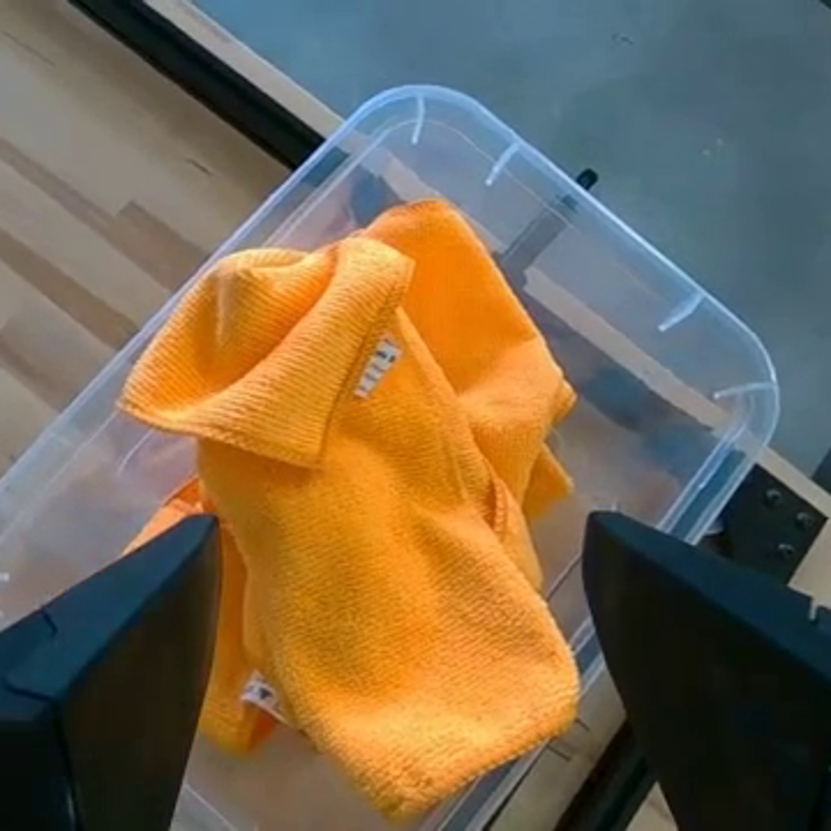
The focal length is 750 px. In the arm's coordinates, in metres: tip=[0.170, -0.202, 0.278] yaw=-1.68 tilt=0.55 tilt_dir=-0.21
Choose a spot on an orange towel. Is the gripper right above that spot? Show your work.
Orange towel: pixel (375, 508)
Where the gripper would land: (348, 554)
Error right in the image ≈ 0.009 m
Error up in the image ≈ 0.016 m
Image right, in the arm's axes = (cos(yaw), sin(yaw)) = (cos(-1.68), sin(-1.68)) = (-0.109, -0.994)
Image up, in the arm's axes = (-sin(yaw), cos(yaw)) = (0.994, -0.109)
Move = error right · image right + error up · image up = 0.009 · (-0.109, -0.994) + 0.016 · (0.994, -0.109) = (0.015, -0.011) m
Goal = tip + move = (0.170, -0.202) + (0.015, -0.011) = (0.185, -0.213) m
Distance to move = √(0.015² + (-0.011)²) = 0.019 m
Lined up (within 0.02 m)? 0.019 < 0.02, so yes
